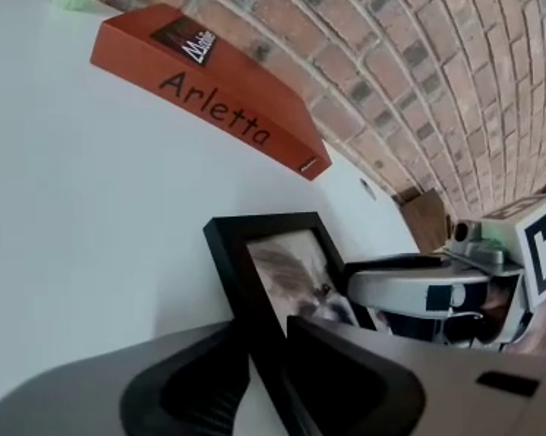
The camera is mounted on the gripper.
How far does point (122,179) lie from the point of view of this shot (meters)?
approximately 0.105 m

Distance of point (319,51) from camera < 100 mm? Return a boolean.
false

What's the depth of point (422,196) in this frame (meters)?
approximately 0.558 m

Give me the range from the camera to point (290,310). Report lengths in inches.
approximately 5.0 in

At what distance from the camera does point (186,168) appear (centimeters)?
approximately 14.1 cm

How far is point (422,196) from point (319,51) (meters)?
approximately 0.486 m

